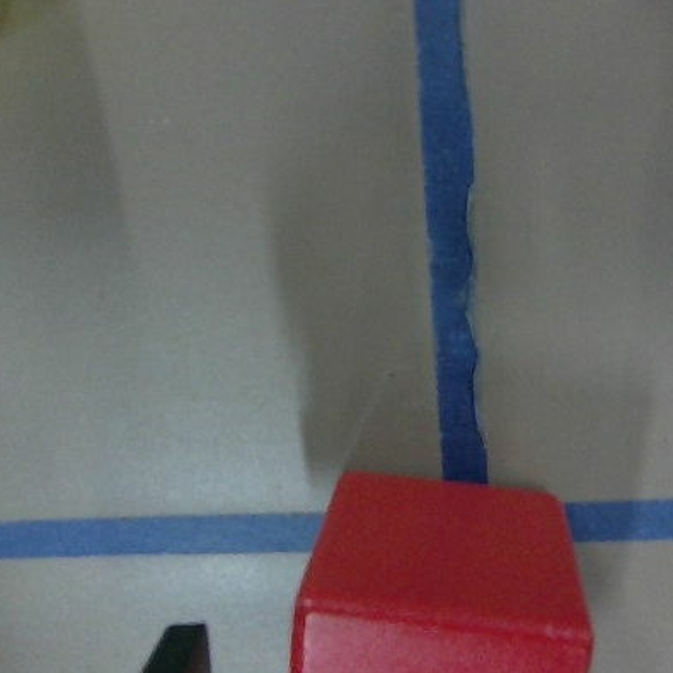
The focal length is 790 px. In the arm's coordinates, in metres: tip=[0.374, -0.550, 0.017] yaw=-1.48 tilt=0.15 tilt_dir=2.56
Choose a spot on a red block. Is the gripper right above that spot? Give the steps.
Red block: pixel (445, 624)
Spot straight below the gripper: (445, 638)
Gap right in the picture ≈ 0.001 m
Gap up in the picture ≈ 0.020 m
Picture right, in the arm's axes = (cos(yaw), sin(yaw)) = (cos(-1.48), sin(-1.48)) = (0.091, -0.996)
Picture up, in the arm's axes = (-sin(yaw), cos(yaw)) = (0.996, 0.091)
Move = gap right · picture right + gap up · picture up = 0.001 · (0.091, -0.996) + 0.020 · (0.996, 0.091) = (0.020, 0.001) m
New position = tip + move = (0.374, -0.550) + (0.020, 0.001) = (0.394, -0.549) m
Distance to move = √(0.020² + 0.001²) = 0.02002 m
Lined up (within 0.02 m)? 0.02002 ≥ 0.02, so no
